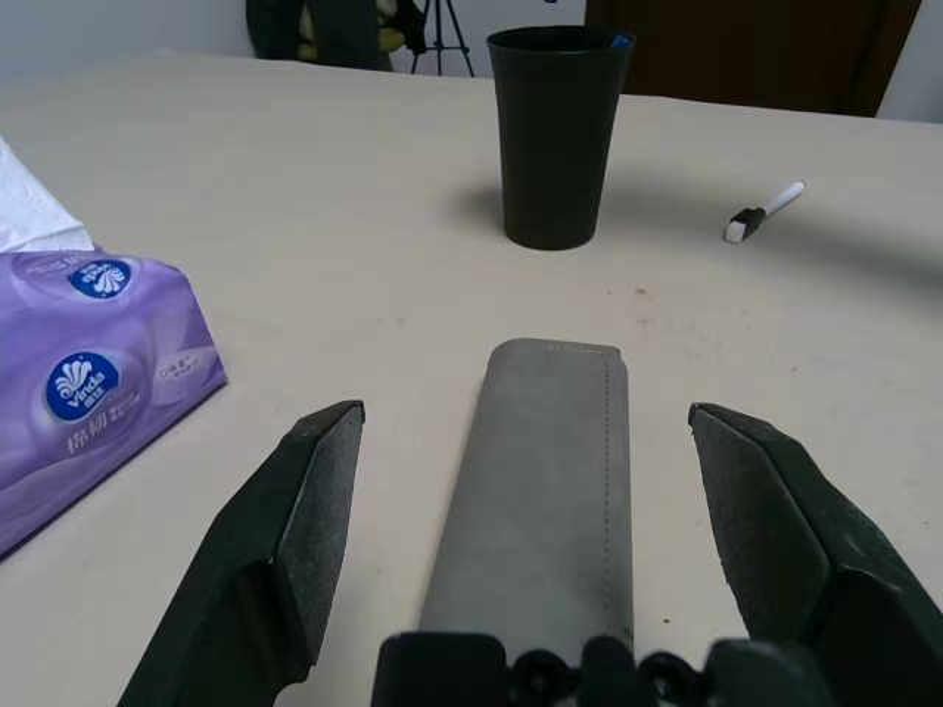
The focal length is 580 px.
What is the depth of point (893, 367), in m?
0.264
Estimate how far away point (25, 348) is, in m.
0.193
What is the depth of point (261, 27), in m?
1.548
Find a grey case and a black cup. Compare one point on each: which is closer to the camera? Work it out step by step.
Grey case: pixel (532, 570), depth ≈ 16.3 cm
Black cup: pixel (557, 74), depth ≈ 29.2 cm
Depths: 16.3 < 29.2
Answer: grey case
